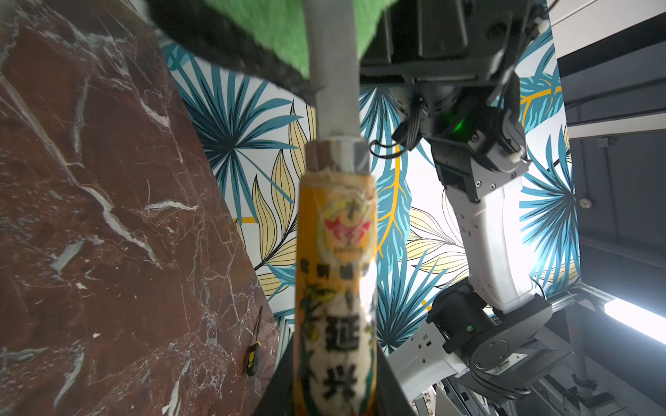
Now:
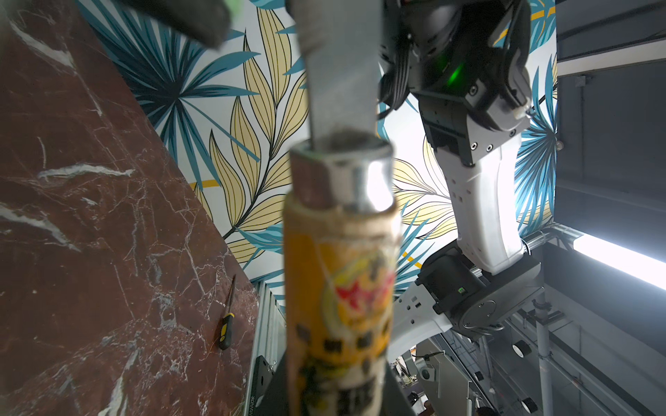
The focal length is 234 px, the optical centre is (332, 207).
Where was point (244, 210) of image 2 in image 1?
[274, 246]
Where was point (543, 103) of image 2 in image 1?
[558, 166]
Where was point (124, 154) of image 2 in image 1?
[193, 193]
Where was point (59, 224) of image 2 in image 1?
[152, 246]
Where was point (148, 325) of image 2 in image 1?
[198, 339]
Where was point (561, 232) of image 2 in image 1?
[590, 293]
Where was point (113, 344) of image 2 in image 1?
[175, 350]
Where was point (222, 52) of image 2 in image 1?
[273, 115]
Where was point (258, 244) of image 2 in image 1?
[283, 279]
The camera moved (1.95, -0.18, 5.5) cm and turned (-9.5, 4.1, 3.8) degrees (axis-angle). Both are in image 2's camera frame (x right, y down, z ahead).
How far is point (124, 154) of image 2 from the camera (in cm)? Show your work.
Match in image 1: (193, 193)
Lens distortion: small
With the camera's turn undone = (193, 193) rotated by (9.5, -4.1, -3.8) degrees = (164, 162)
Shift in x = 164 - 124 = 40 px
Pixels from centre = 164 - 332 = -168 px
Depth = (focal length × move right - pixels from centre × move ahead) / shift = (234 × 1.95 - (-168) × 5.5) / 40 = (456.3 - (-924)) / 40 = 1380.3 / 40 = 34.5 cm
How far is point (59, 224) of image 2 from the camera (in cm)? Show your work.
Match in image 1: (152, 246)
Lens distortion: small
With the camera's turn undone = (152, 246) rotated by (9.5, -4.1, -3.8) degrees = (129, 221)
Shift in x = 129 - 59 = 70 px
Pixels from centre = 129 - 332 = -203 px
Depth = (focal length × move right - pixels from centre × move ahead) / shift = (234 × 1.95 - (-203) × 5.5) / 70 = (456.3 - (-1116.5)) / 70 = 1572.8 / 70 = 22.5 cm
